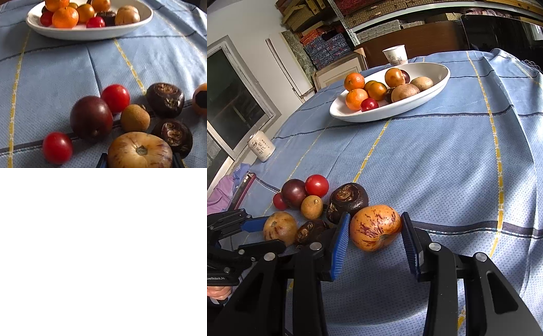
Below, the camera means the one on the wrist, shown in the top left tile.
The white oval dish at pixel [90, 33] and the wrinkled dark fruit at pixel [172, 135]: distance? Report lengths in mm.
Approximately 182 millimeters.
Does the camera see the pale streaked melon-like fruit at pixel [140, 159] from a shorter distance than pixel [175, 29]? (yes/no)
Yes.
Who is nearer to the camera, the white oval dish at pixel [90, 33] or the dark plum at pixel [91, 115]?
The dark plum.
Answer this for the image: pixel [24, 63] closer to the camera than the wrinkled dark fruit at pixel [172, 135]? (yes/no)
No.
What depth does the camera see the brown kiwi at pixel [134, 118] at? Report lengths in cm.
Approximately 14.5 centimeters.
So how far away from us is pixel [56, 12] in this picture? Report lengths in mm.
Approximately 274 millimeters.
